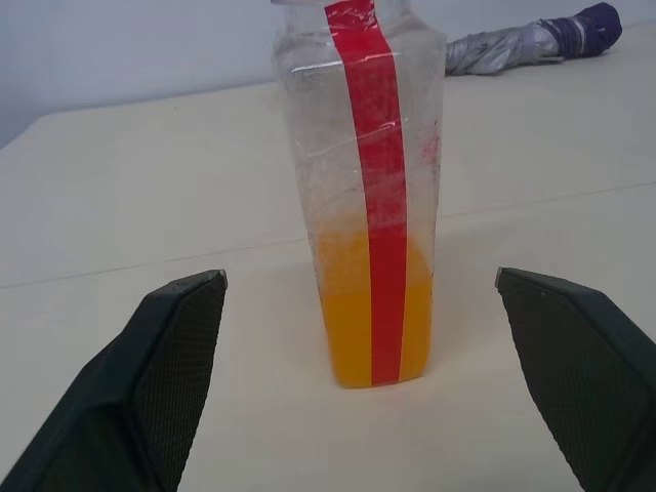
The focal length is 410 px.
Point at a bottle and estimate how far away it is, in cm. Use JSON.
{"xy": [359, 64], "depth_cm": 10.7}
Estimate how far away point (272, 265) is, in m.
0.23
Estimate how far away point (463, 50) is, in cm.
45.2
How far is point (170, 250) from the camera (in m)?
0.26
